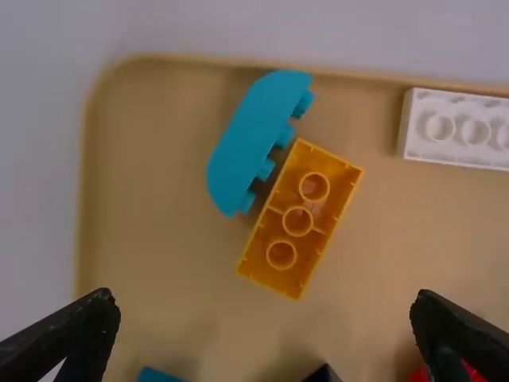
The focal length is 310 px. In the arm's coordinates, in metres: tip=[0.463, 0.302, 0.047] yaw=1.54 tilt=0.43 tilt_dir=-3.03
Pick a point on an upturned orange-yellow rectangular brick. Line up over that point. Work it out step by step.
Upturned orange-yellow rectangular brick: pixel (298, 222)
Spot straight below the gripper: (269, 268)
Offset right in the picture ≈ 0.013 m
Offset up in the picture ≈ 0.020 m
Picture right, in the arm's axes = (cos(yaw), sin(yaw)) = (cos(1.54), sin(1.54)) = (0.031, 1.000)
Picture up, in the arm's axes = (-sin(yaw), cos(yaw)) = (-1.000, 0.031)
Move = offset right × picture right + offset up × picture up = 0.013 × (0.031, 1.000) + 0.020 × (-1.000, 0.031) = (-0.020, 0.014) m
Goal = tip + move = (0.463, 0.302) + (-0.020, 0.014) = (0.443, 0.316) m
Distance to move = √((-0.020)² + 0.014²) = 0.024 m
Lined up before moving (within 0.02 m)? 0.024 ≥ 0.02, so no
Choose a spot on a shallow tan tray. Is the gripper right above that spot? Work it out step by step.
Shallow tan tray: pixel (160, 207)
Spot straight below the gripper: (269, 268)
Offset right in the picture ≈ -0.057 m
Offset up in the picture ≈ 0.025 m
Picture right, in the arm's axes = (cos(yaw), sin(yaw)) = (cos(1.54), sin(1.54)) = (0.031, 1.000)
Picture up, in the arm's axes = (-sin(yaw), cos(yaw)) = (-1.000, 0.031)
Move = offset right × picture right + offset up × picture up = -0.057 × (0.031, 1.000) + 0.025 × (-1.000, 0.031) = (-0.027, -0.056) m
Goal = tip + move = (0.463, 0.302) + (-0.027, -0.056) = (0.436, 0.246) m
Distance to move = √((-0.027)² + (-0.056)²) = 0.062 m
Lined up (within 0.02 m)? 0.062 ≥ 0.02, so no
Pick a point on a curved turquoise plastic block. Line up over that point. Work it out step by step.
Curved turquoise plastic block: pixel (250, 143)
Spot straight below the gripper: (269, 268)
Offset right in the picture ≈ -0.007 m
Offset up in the picture ≈ 0.053 m
Picture right, in the arm's axes = (cos(yaw), sin(yaw)) = (cos(1.54), sin(1.54)) = (0.031, 1.000)
Picture up, in the arm's axes = (-sin(yaw), cos(yaw)) = (-1.000, 0.031)
Move = offset right × picture right + offset up × picture up = -0.007 × (0.031, 1.000) + 0.053 × (-1.000, 0.031) = (-0.053, -0.005) m
Goal = tip + move = (0.463, 0.302) + (-0.053, -0.005) = (0.410, 0.297) m
Distance to move = √((-0.053)² + (-0.005)²) = 0.053 m
Lined up before moving (within 0.02 m)? 0.053 ≥ 0.02, so no
